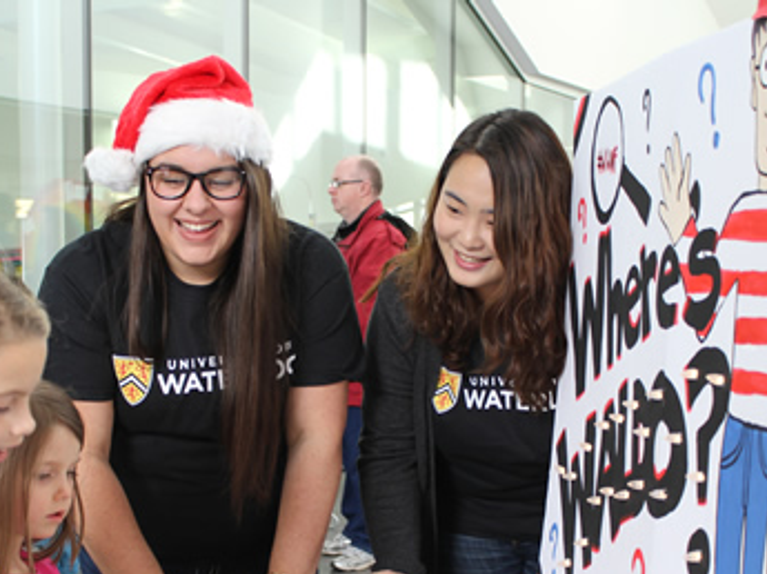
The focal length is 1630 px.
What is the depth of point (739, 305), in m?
1.916
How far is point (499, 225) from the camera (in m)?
2.398
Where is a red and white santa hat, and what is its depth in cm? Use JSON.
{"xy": [183, 121], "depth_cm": 249.3}
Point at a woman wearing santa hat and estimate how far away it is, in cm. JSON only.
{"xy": [201, 370], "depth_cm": 252.0}
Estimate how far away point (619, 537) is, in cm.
218.7
